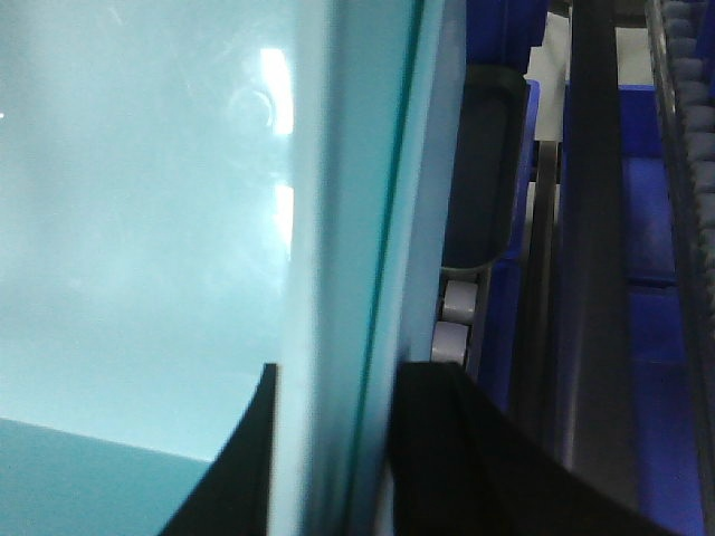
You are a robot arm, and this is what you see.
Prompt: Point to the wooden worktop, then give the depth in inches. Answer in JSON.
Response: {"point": null, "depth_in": null}

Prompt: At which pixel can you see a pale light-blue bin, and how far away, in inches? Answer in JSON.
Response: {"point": [145, 222], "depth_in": 8}

